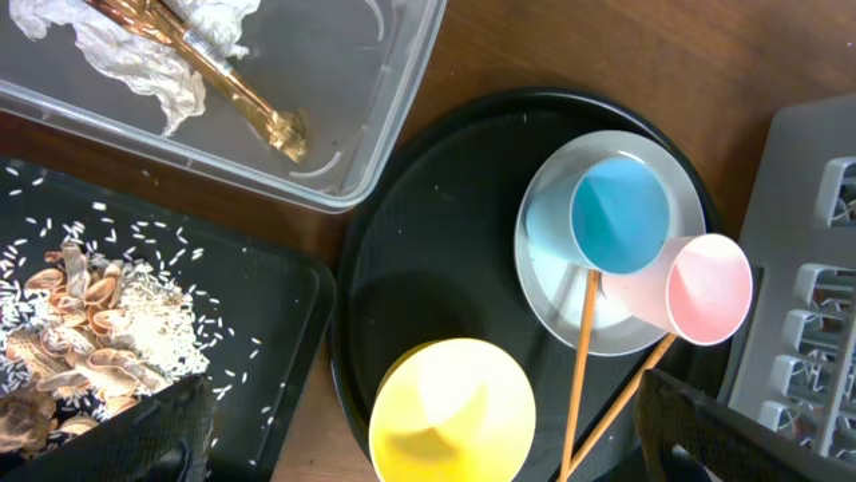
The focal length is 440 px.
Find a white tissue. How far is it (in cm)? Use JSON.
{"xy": [131, 59], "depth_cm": 27.1}
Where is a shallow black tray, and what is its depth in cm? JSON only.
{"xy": [430, 287], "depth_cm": 34.2}
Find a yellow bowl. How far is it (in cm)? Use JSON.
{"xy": [452, 414], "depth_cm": 34.2}
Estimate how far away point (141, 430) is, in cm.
7.2
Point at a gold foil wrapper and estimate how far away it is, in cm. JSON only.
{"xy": [218, 72], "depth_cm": 25.9}
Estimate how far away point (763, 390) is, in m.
0.366
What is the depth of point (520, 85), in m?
0.364
